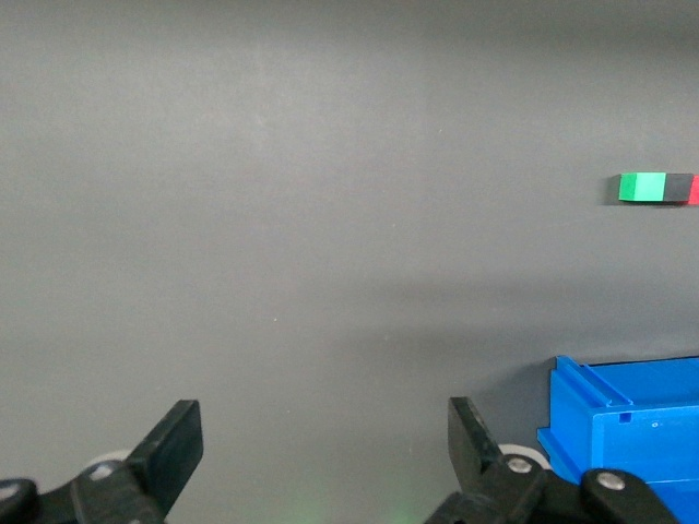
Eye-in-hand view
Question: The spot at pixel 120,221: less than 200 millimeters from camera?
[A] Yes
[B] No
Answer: B

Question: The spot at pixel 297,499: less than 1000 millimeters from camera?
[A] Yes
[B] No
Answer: A

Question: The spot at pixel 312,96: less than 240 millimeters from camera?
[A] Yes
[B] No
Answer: B

